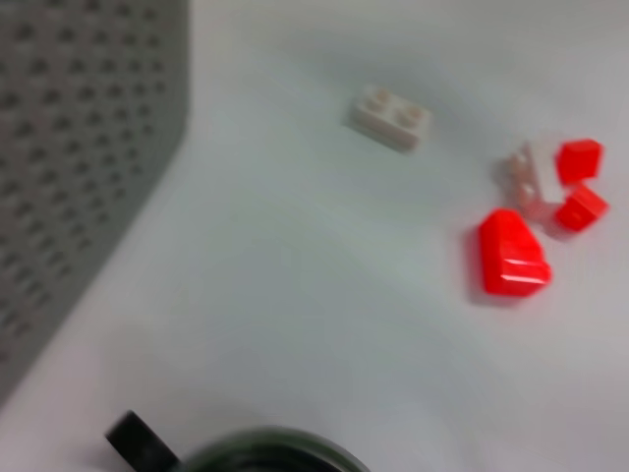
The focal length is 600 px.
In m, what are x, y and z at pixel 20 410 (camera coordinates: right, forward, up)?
(-0.099, 0.208, -0.059)

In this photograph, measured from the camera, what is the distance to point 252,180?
0.258 metres

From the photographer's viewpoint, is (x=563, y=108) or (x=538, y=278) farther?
(x=563, y=108)

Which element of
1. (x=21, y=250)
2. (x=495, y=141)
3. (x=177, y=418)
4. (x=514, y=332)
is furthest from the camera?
(x=495, y=141)

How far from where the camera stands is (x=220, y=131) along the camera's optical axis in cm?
26.5

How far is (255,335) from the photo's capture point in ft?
0.757

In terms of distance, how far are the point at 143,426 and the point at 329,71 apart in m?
0.179

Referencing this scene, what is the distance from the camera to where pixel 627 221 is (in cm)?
27.6

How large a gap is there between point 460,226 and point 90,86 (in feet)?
0.551

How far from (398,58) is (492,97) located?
0.050 metres

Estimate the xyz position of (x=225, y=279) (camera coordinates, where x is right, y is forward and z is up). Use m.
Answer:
(-0.033, 0.238, -0.016)

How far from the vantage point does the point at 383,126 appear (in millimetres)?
271

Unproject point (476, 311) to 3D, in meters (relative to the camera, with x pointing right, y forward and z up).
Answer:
(0.069, 0.248, -0.029)

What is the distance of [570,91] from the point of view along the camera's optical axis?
303 millimetres

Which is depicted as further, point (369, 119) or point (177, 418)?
point (369, 119)

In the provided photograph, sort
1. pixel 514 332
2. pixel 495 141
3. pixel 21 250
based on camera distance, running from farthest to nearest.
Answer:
pixel 495 141, pixel 514 332, pixel 21 250

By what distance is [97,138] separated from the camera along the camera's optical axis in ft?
0.553

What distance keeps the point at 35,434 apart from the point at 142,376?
0.039 meters

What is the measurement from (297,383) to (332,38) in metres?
0.169

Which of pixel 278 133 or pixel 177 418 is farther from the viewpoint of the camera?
pixel 278 133

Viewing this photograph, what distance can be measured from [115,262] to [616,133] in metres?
0.243

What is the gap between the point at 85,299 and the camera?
0.226 m

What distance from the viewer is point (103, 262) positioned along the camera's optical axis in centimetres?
23.2
